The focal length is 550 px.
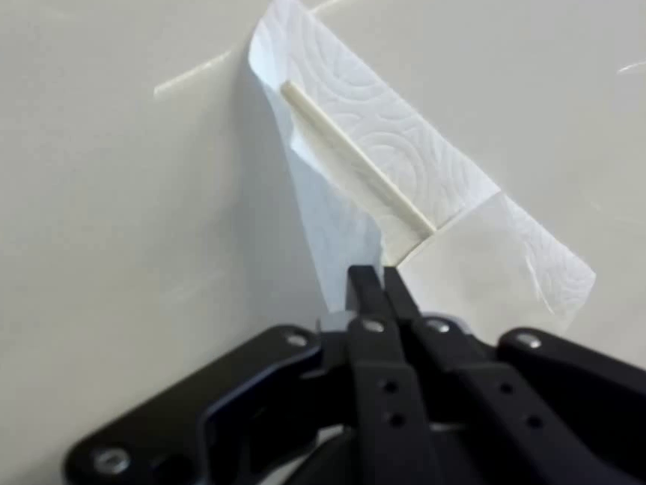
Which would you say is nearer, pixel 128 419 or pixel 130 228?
pixel 128 419

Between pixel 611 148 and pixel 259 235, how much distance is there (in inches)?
8.95

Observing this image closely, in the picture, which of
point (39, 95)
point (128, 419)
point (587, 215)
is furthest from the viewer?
point (587, 215)

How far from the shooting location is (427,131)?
260 millimetres

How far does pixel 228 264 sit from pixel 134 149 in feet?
0.213

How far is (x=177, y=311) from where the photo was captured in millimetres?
237

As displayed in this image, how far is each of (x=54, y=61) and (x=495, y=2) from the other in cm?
19.9

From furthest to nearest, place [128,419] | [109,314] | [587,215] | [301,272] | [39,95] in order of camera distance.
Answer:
1. [587,215]
2. [301,272]
3. [109,314]
4. [39,95]
5. [128,419]

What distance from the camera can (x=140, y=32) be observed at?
0.654 ft

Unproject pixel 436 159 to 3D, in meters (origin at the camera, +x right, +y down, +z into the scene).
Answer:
(0.052, -0.039, 0.263)

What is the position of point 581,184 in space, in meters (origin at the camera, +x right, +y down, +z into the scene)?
(0.151, -0.034, 0.339)

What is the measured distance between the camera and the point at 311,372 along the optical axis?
120 mm

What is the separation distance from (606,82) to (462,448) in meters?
0.294

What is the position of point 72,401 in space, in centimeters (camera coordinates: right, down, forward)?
(-10.8, 6.8, 22.7)

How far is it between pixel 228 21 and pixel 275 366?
15.4 centimetres

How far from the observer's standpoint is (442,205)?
0.267 metres

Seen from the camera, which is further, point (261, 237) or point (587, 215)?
point (587, 215)

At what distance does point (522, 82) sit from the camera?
0.292m

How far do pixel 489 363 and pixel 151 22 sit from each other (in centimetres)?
16.8

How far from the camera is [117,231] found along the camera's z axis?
215mm

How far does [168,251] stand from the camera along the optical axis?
228 millimetres

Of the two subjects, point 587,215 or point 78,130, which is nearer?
point 78,130

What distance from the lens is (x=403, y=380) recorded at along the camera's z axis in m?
0.102
